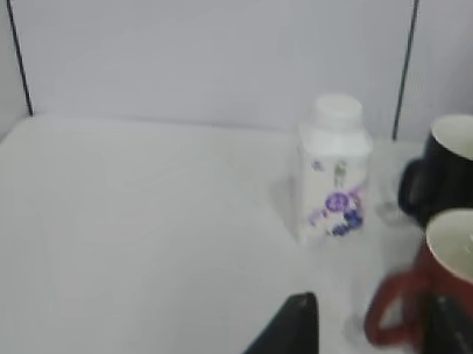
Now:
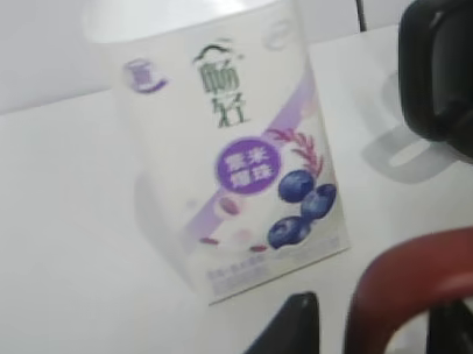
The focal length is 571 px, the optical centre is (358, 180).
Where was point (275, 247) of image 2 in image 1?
[334, 234]
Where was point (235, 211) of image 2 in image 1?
[326, 216]
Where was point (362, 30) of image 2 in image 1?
[393, 140]
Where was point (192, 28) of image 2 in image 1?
[338, 156]
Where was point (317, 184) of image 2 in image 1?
[356, 216]
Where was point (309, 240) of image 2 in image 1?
[346, 236]
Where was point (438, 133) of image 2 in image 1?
[408, 210]
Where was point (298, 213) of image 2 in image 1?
[346, 224]
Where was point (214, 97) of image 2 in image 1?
[336, 177]
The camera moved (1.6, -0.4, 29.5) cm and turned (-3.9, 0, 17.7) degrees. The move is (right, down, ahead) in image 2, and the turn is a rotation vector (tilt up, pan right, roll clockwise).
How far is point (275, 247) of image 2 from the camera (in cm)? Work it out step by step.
Match in image 1: (334, 234)
Lens distortion: small
Without the rotation = (334, 234) rotated by (3.9, 0, -17.7) degrees = (346, 200)
Shift in x = 346 - 275 = 71 px
Pixels from centre = 346 - 358 = -12 px
Depth = (focal length * move right - pixels from centre * move ahead) / shift = (571 * 1.6 - (-12) * 29.5) / 71 = (913.6 - (-354)) / 71 = 1267.6 / 71 = 17.9 cm
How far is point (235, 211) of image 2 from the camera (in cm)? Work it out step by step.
Match in image 1: (326, 216)
Lens distortion: small
Without the rotation = (326, 216) rotated by (3.9, 0, -17.7) degrees = (333, 186)
Shift in x = 333 - 235 = 98 px
Pixels from centre = 333 - 358 = -25 px
Depth = (focal length * move right - pixels from centre * move ahead) / shift = (571 * 1.6 - (-25) * 29.5) / 98 = (913.6 - (-737.5)) / 98 = 1651.1 / 98 = 16.8 cm
